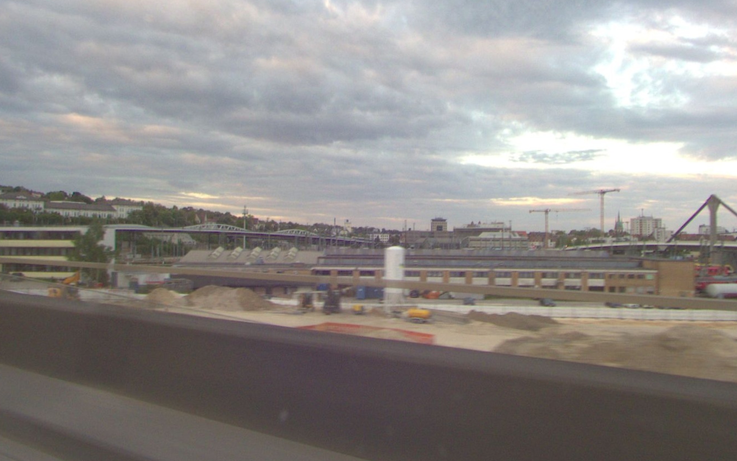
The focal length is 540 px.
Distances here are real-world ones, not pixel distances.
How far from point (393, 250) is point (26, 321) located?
2763 inches

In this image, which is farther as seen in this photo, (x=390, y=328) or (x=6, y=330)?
(x=390, y=328)

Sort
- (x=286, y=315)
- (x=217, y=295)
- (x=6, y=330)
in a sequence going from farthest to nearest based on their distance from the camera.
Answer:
(x=217, y=295), (x=286, y=315), (x=6, y=330)

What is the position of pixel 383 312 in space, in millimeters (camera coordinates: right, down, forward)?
(2074, 10725, 74210)

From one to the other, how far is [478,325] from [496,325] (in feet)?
7.12

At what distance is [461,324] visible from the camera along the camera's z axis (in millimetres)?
67626

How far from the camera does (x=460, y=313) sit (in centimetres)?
7331

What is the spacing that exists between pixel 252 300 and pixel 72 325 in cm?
7465

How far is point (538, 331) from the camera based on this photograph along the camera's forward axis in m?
73.5

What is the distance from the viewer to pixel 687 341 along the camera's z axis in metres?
38.6

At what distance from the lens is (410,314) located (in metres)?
68.1

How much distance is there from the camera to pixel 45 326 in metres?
4.98

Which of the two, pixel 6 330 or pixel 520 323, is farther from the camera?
pixel 520 323

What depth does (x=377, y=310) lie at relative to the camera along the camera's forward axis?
252ft

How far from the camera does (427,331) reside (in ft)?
205

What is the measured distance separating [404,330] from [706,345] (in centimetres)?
2855

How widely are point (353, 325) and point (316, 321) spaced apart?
873cm

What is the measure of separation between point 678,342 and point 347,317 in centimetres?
4318

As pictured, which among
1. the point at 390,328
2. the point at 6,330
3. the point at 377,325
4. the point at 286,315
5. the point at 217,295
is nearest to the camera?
the point at 6,330

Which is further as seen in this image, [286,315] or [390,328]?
[286,315]

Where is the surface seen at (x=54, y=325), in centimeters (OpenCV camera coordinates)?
(-284, 83, 489)

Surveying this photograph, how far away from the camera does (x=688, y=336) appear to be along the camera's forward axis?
3899 centimetres

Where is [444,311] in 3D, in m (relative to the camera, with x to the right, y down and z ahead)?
(10.45, 10.75, 74.98)
